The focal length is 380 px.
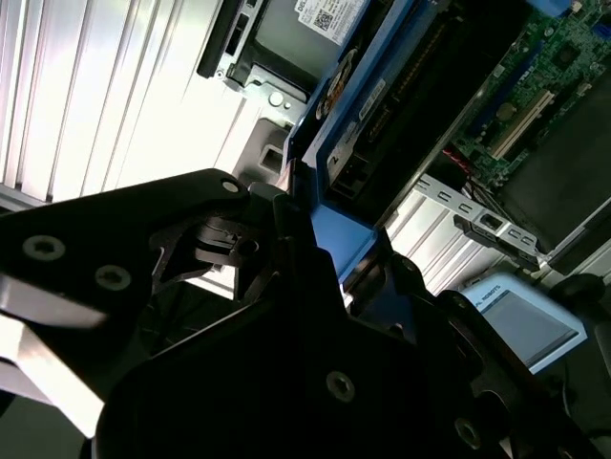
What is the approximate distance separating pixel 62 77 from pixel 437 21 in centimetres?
46.1

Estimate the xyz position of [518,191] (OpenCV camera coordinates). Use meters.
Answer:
(0.251, -0.042, 0.439)

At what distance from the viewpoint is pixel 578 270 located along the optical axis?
560mm

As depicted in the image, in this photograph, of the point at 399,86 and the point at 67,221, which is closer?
the point at 67,221

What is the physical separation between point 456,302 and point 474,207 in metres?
0.212

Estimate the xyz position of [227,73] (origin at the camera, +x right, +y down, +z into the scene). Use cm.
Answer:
(-5.3, -10.7, 26.1)

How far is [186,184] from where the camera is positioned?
3.98 inches

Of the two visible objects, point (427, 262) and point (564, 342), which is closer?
point (427, 262)

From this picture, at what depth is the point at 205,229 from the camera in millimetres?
105

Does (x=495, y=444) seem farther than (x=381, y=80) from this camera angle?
No

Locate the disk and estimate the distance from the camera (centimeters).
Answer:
(381, 105), 12.3 centimeters

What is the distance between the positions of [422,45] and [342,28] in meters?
0.163

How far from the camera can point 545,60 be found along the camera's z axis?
0.393m

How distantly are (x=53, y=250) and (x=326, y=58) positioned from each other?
0.240m

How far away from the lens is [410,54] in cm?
11.6

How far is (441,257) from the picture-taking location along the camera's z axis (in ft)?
1.808

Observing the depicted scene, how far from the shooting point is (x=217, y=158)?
47.6cm

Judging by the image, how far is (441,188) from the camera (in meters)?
0.299
